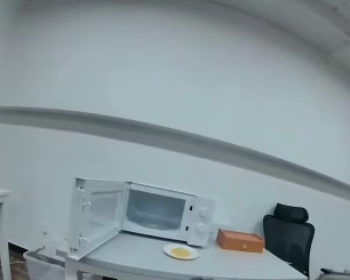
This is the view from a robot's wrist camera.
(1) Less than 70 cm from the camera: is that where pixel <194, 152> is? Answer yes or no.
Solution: no
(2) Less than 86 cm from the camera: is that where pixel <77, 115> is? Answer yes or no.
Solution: no
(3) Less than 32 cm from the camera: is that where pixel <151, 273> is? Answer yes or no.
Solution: no
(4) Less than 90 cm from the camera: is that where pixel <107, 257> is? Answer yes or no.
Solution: yes
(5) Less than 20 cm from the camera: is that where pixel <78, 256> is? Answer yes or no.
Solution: no
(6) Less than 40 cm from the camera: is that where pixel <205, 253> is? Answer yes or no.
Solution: no
